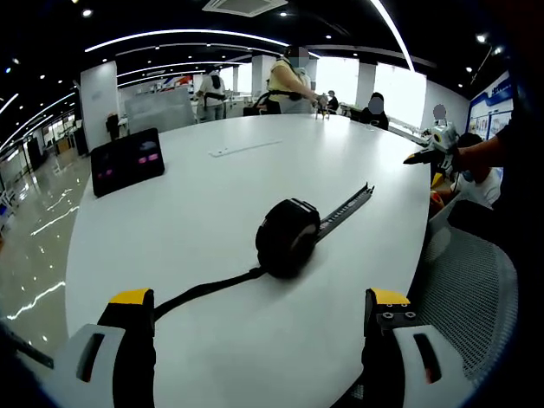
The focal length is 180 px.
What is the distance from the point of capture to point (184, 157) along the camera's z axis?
55.5 centimetres

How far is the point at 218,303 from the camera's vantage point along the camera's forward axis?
187mm

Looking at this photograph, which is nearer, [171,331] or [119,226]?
[171,331]

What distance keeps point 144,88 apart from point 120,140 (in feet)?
22.77

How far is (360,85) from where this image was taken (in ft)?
13.84

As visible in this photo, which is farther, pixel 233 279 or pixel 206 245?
pixel 206 245

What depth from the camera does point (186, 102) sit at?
39.37 inches

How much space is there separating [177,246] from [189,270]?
54mm

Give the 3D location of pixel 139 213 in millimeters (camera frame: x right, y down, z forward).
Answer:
(-272, 18, 307)

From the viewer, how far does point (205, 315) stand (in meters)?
0.17

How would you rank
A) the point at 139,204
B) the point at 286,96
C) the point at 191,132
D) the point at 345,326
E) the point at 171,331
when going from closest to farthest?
the point at 171,331
the point at 345,326
the point at 139,204
the point at 191,132
the point at 286,96

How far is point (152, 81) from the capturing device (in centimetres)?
446.6

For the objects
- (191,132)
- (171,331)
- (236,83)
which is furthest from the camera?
(236,83)

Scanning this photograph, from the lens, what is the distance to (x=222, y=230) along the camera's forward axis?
0.954ft

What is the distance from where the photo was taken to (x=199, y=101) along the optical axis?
256.3 cm

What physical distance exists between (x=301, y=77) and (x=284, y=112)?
40.9 centimetres

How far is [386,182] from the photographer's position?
50.0 cm

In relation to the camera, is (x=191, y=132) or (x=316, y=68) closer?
(x=191, y=132)

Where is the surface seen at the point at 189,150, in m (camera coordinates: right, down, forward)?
(-0.307, -0.202, 0.615)

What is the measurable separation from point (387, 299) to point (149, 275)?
0.27 m

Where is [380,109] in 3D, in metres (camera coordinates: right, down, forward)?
(1.307, -1.130, 1.694)

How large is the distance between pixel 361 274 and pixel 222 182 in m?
0.35

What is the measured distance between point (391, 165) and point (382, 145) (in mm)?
395
